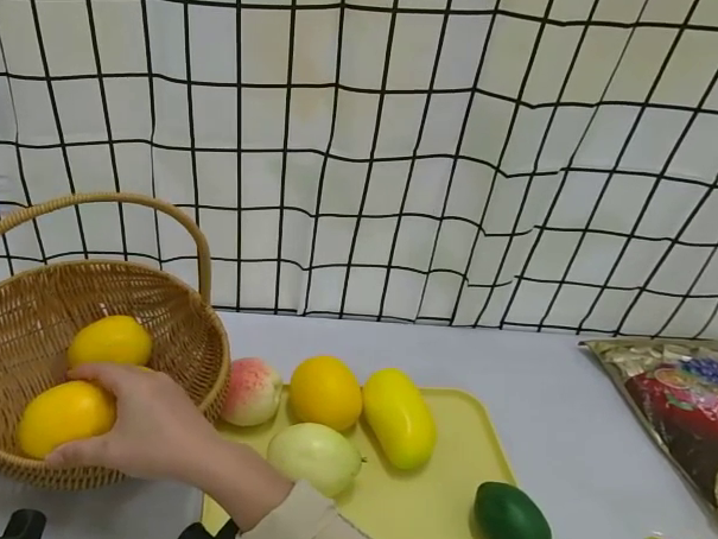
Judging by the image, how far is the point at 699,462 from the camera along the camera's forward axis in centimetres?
66.2

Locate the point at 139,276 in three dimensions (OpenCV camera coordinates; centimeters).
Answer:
(-24.6, 0.9, 62.1)

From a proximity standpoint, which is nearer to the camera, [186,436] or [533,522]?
[186,436]

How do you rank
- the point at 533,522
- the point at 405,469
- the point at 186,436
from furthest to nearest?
the point at 405,469, the point at 533,522, the point at 186,436

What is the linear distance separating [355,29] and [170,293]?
360 mm

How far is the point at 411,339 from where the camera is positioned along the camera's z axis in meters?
0.800

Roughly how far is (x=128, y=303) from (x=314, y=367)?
23.4 cm

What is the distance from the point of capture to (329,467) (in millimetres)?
532

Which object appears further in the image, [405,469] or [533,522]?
[405,469]

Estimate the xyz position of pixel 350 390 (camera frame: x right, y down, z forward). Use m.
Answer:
(-0.011, 0.140, 0.617)

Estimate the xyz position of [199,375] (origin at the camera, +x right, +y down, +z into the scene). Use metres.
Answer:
(-0.173, 0.128, 0.614)

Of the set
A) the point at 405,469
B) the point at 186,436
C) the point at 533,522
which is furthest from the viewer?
the point at 405,469

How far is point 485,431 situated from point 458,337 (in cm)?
17.5

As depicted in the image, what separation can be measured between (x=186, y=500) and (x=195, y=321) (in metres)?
0.192

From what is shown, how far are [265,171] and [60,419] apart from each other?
0.362 meters

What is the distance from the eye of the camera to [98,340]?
1.884ft

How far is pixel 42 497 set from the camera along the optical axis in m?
0.503

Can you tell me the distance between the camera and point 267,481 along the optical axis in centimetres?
38.5

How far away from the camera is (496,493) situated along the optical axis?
0.559 m

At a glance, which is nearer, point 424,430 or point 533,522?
point 533,522

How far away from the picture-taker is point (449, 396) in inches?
25.95

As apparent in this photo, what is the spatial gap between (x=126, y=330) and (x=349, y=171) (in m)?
0.313

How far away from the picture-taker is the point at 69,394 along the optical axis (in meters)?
0.441
